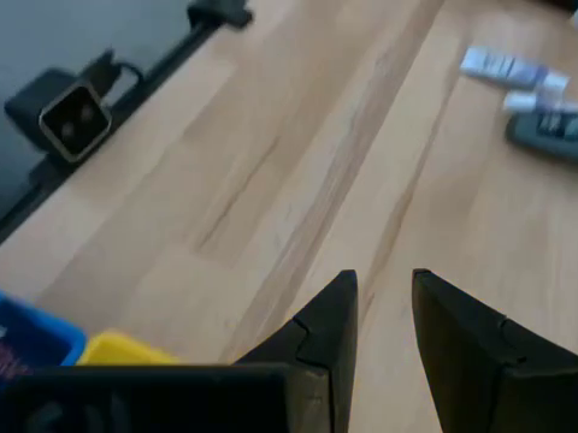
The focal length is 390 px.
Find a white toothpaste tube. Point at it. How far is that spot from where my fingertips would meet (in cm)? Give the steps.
Where the fingertips would meet: at (383, 285), depth ≈ 10.9 cm
White toothpaste tube: at (509, 71), depth ≈ 39.1 cm
Ahead = object depth − fingertip depth = 39.1 − 10.9 = 28.2 cm
Right of the fingertips ≈ 15.6 cm
Down from the fingertips ≈ -16.8 cm
Distance = √(ahead² + right² + down²) = √(28.2² + 15.6² + (-16.8)²) = 36.3 cm
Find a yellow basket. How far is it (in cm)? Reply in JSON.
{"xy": [114, 349], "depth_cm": 17.7}
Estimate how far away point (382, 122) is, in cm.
34.4
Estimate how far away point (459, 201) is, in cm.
31.2
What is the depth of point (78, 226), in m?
0.259
